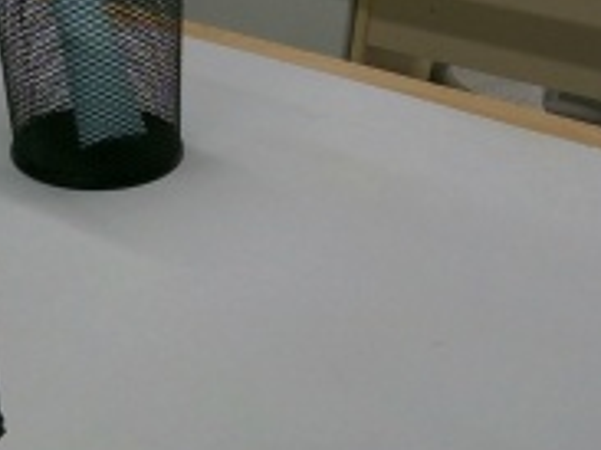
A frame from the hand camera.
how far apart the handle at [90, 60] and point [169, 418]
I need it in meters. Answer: 0.156 meters
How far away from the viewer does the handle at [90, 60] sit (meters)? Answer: 0.288 meters
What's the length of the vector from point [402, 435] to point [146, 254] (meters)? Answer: 0.123 meters
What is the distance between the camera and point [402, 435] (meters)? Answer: 0.211 meters
